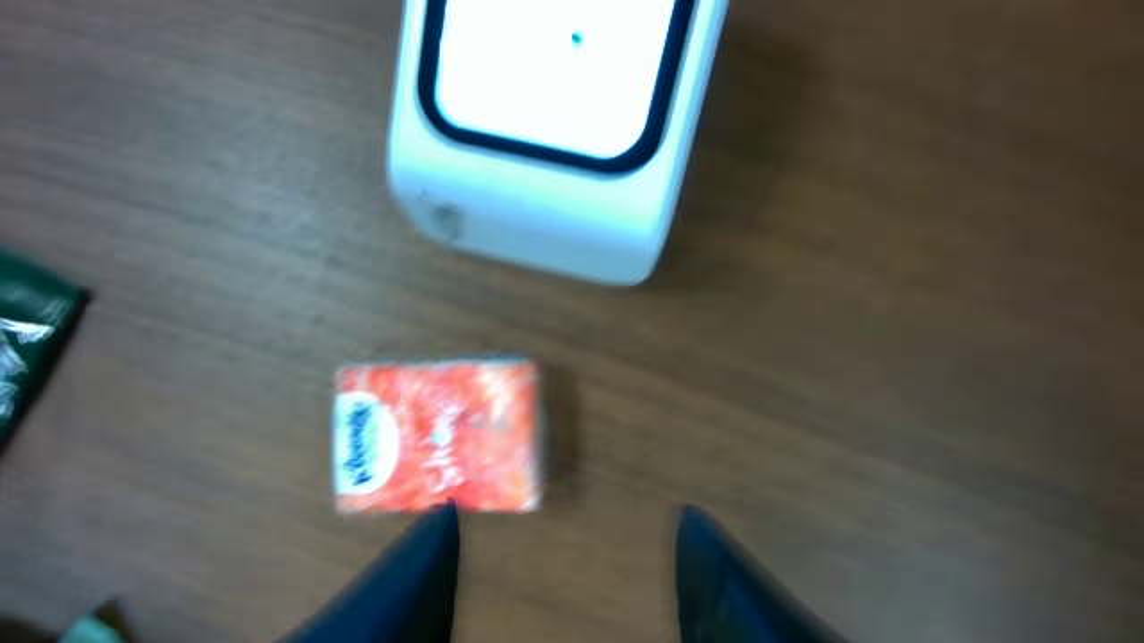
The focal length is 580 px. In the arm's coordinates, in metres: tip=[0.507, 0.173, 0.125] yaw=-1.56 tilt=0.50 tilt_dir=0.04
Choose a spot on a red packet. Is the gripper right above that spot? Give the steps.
Red packet: at (435, 418)
Spot straight below the gripper: (573, 430)
Gap right in the image ≈ -0.047 m
Gap up in the image ≈ 0.008 m
Image right, in the arm's axes = (cos(yaw), sin(yaw)) = (cos(-1.56), sin(-1.56)) = (0.011, -1.000)
Image up, in the arm's axes = (-sin(yaw), cos(yaw)) = (1.000, 0.011)
Move = gap right × image right + gap up × image up = -0.047 × (0.011, -1.000) + 0.008 × (1.000, 0.011) = (0.007, 0.047) m
New position = tip + move = (0.507, 0.173) + (0.007, 0.047) = (0.514, 0.220) m
Length of the move = √(0.007² + 0.047²) = 0.048 m
Lined up (within 0.02 m)? 0.048 ≥ 0.02, so no
